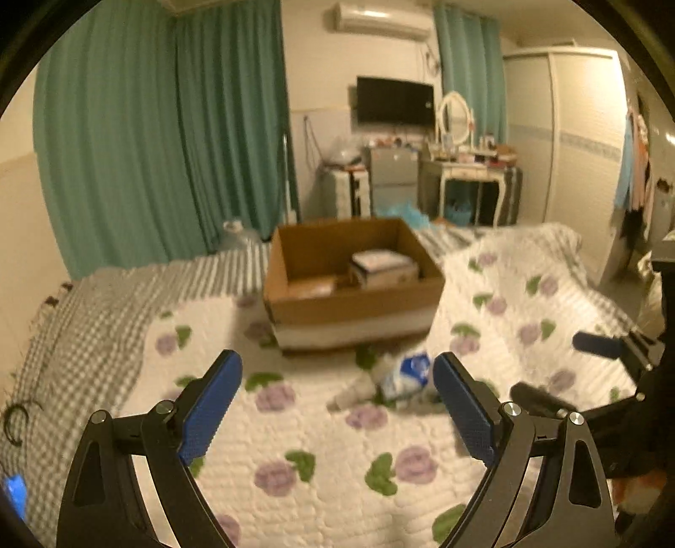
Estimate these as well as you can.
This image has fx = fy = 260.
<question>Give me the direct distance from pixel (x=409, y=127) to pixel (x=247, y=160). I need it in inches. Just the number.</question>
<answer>54.8</answer>
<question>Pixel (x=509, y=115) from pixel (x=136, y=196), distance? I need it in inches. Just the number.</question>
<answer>129.0</answer>
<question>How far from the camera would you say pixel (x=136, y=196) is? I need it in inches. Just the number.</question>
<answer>40.8</answer>
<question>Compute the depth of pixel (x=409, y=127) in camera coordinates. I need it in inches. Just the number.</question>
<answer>74.0</answer>
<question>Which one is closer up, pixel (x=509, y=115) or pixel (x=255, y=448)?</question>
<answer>pixel (x=255, y=448)</answer>
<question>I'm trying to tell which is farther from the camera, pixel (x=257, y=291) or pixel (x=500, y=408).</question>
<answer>pixel (x=257, y=291)</answer>
